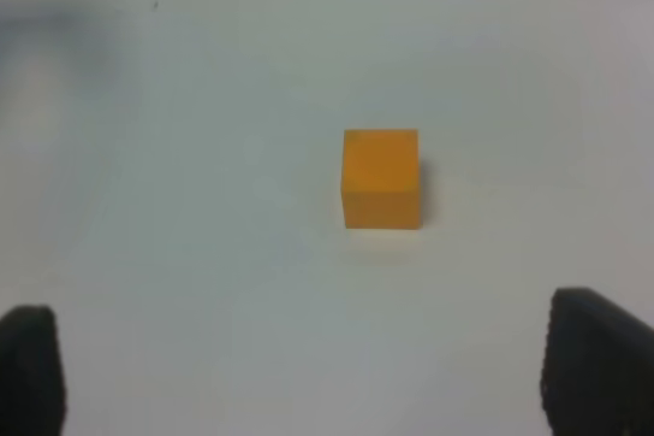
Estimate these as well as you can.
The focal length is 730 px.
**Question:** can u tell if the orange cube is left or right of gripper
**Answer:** I'm going with right.

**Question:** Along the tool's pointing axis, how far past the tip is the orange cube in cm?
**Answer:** Something like 24.2 cm.

